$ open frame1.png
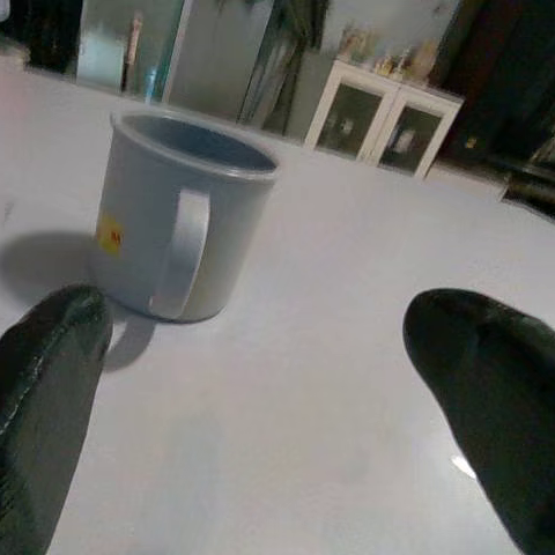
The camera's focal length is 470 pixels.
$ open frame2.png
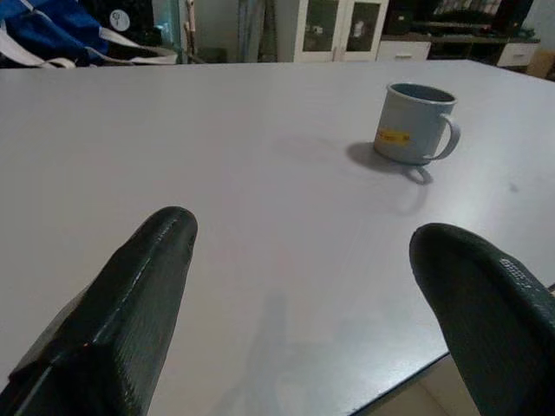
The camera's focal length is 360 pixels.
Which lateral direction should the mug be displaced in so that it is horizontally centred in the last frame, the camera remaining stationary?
Left.

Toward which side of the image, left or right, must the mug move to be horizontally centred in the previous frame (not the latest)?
Right.

